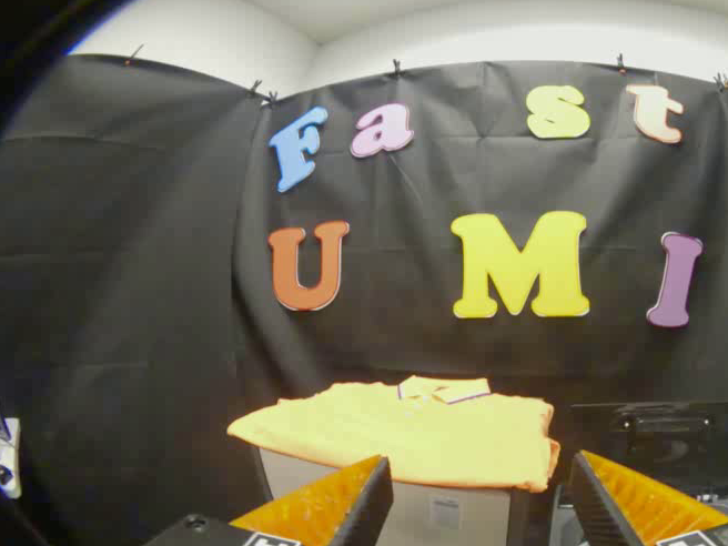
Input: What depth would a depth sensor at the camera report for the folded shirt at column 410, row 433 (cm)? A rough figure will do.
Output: Around 40 centimetres.
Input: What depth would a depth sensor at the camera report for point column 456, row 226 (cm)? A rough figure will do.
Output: It's roughly 94 centimetres from the lens.
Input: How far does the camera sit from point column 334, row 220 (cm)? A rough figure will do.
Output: I'd say 113 centimetres.
